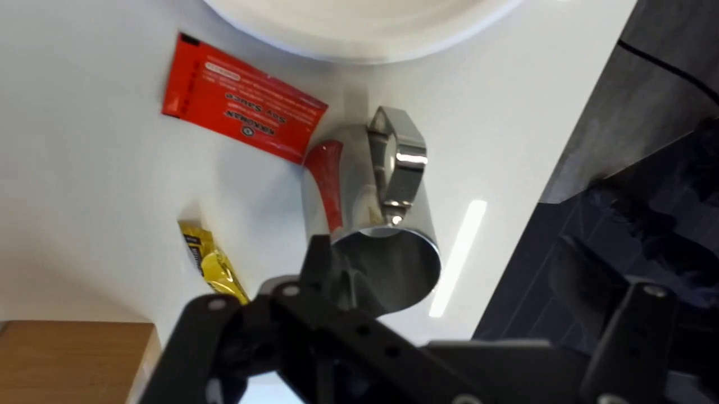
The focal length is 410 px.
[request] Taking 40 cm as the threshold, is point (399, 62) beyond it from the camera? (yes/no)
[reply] no
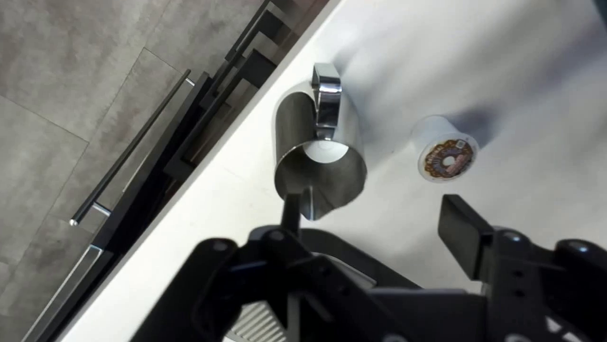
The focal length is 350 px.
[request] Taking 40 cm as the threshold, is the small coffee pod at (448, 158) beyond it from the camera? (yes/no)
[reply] no
